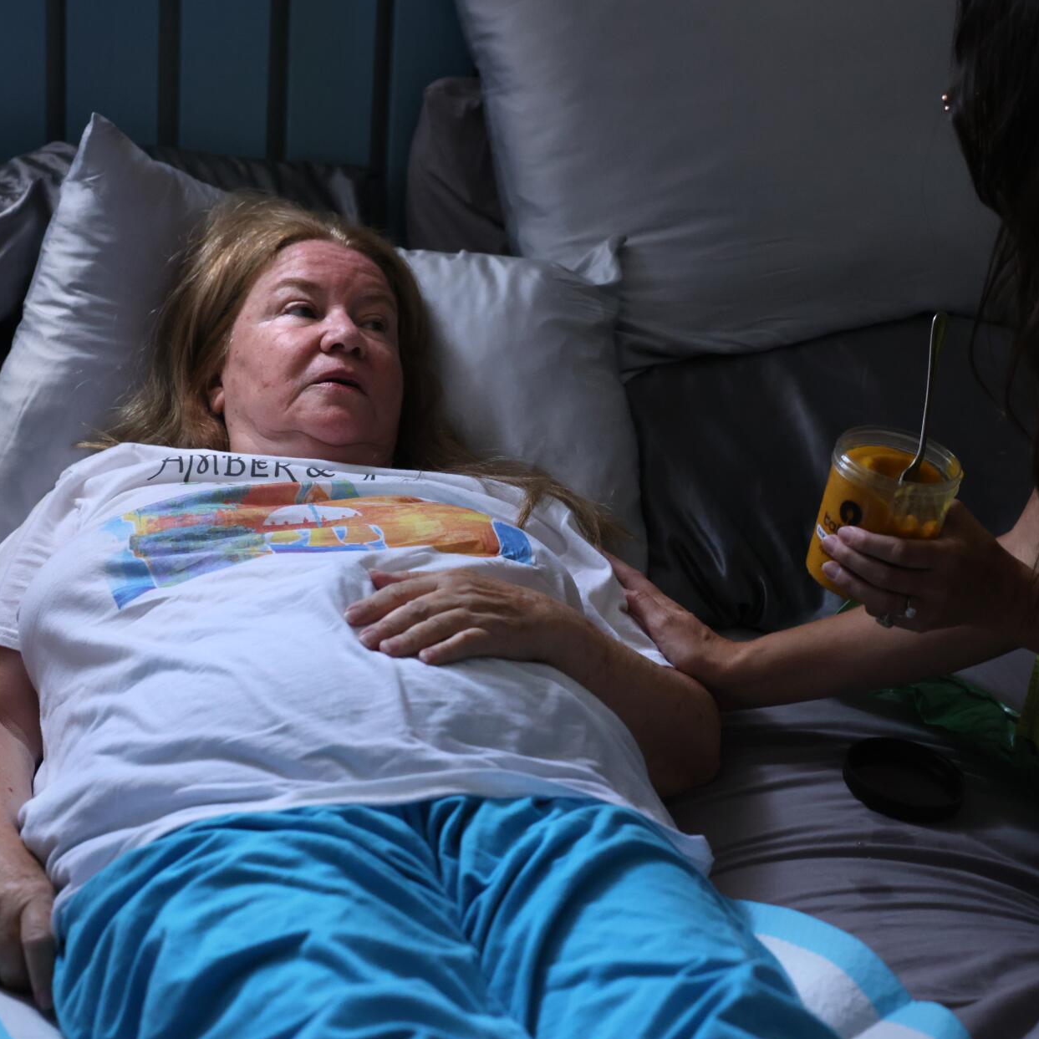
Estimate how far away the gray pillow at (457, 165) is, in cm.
217.4
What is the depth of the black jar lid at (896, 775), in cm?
144.6
